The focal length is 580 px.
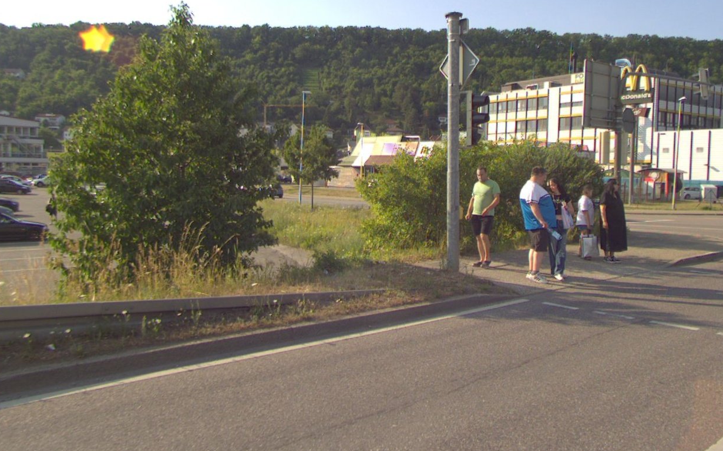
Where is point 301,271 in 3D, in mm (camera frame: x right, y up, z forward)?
(-879, -636, 8433)

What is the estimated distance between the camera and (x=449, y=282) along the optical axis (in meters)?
8.05

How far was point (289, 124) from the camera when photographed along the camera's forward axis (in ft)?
33.2

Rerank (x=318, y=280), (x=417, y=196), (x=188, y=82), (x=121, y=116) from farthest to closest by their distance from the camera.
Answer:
(x=417, y=196)
(x=188, y=82)
(x=121, y=116)
(x=318, y=280)

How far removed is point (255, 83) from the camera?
9.94 metres

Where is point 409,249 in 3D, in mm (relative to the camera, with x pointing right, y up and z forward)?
(939, -453, 11744)

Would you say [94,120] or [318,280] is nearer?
[318,280]

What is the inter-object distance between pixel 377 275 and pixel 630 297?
11.7 ft

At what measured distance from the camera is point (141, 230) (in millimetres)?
10053

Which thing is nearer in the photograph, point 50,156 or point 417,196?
point 50,156

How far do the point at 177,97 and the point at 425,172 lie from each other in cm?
524

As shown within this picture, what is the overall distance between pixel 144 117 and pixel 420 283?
5170mm

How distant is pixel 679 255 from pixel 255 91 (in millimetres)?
9199

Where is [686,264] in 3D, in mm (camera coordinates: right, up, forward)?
(6456, -730, 11900)

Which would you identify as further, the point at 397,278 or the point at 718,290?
the point at 718,290

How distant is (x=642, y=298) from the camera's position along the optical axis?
8.28 m

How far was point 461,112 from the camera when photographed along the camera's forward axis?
9.25 m

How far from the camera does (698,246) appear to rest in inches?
552

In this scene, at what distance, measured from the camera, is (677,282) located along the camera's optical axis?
9714mm

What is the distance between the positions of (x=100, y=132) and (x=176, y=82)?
5.29ft

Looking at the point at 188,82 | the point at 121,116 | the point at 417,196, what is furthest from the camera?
the point at 417,196

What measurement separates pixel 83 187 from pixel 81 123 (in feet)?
3.38

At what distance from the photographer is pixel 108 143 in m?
8.99
